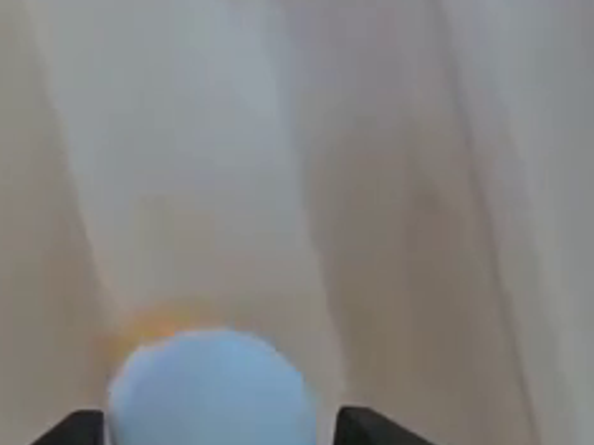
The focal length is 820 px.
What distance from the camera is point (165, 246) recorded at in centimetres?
16.0

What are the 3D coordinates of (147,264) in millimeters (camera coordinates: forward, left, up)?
(159, 29, -8)

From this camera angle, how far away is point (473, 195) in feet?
0.561

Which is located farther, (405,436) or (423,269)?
(423,269)

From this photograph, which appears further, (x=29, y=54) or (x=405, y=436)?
(x=29, y=54)

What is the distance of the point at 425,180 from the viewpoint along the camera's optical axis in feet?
0.555

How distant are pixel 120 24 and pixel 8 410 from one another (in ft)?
0.259

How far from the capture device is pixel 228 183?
162 mm

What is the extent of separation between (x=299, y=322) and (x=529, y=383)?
0.158 ft

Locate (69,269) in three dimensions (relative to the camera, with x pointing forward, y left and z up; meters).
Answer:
(0.157, 0.045, -0.009)

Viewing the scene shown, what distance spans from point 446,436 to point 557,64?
2.99 inches

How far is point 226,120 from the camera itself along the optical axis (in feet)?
0.533

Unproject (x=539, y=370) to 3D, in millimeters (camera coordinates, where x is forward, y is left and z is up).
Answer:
(173, -48, -30)

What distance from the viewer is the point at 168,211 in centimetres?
16.0

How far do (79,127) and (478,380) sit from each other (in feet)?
0.308

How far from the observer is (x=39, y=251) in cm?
15.5

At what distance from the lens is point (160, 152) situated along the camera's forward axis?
0.160m

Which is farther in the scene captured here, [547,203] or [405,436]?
[547,203]

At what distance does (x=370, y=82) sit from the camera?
0.168 meters

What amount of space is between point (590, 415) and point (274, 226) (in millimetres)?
75
